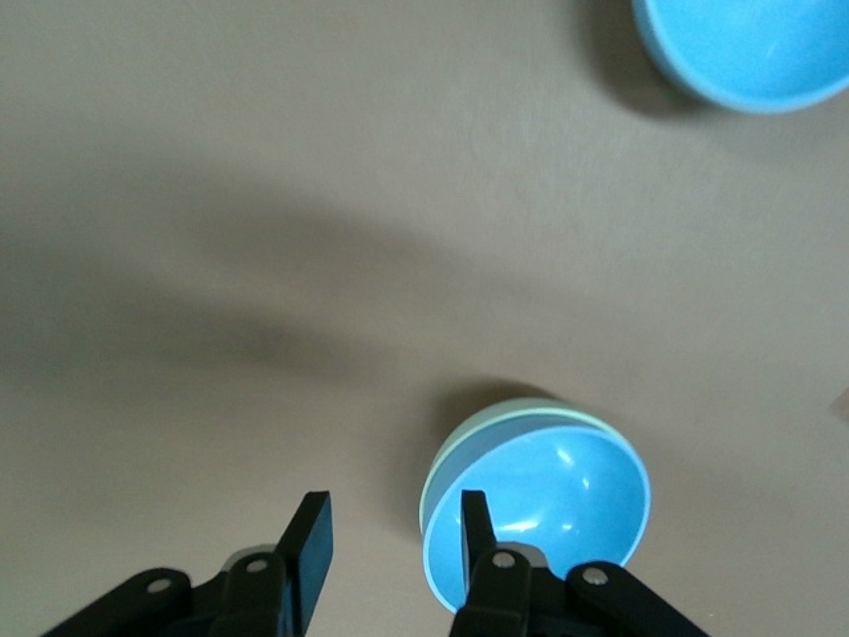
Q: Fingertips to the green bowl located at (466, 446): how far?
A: About 11.1 centimetres.
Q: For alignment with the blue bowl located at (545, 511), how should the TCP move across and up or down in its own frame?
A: Right 8.5 centimetres, then down 7.2 centimetres.
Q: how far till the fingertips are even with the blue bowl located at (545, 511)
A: About 15.9 centimetres.
